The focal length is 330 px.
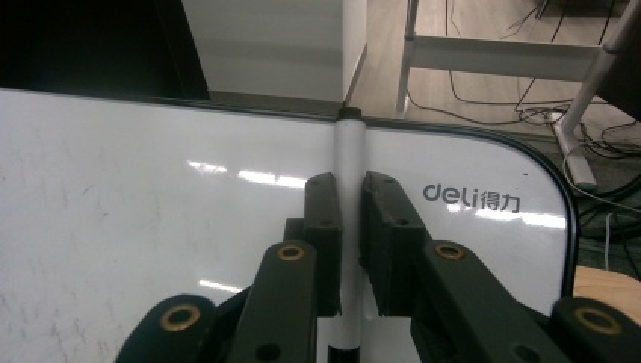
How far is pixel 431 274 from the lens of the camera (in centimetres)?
6.5

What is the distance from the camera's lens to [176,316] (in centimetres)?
5.6

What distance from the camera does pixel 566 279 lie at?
0.319 ft

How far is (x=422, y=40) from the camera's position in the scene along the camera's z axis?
1.374 metres

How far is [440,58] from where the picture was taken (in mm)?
1412

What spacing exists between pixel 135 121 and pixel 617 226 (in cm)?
148.0

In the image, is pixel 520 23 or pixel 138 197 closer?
pixel 138 197

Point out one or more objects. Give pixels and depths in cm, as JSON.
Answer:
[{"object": "white marker", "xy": [348, 152], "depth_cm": 9.3}, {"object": "board", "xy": [151, 197], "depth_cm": 13.0}]

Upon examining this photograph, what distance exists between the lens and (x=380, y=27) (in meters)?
2.426

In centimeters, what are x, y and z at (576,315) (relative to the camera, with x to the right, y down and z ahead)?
(4.3, 2.3, 5.5)

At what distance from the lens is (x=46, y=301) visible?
134 millimetres

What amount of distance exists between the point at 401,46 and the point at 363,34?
366 mm

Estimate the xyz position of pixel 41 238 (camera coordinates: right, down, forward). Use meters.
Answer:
(-0.117, 0.024, 0.138)

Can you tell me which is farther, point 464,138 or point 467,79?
point 467,79

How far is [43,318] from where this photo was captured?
133 mm

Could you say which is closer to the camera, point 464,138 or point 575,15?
point 464,138

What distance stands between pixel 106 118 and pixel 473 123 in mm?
1676

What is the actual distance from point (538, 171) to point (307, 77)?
156.5cm
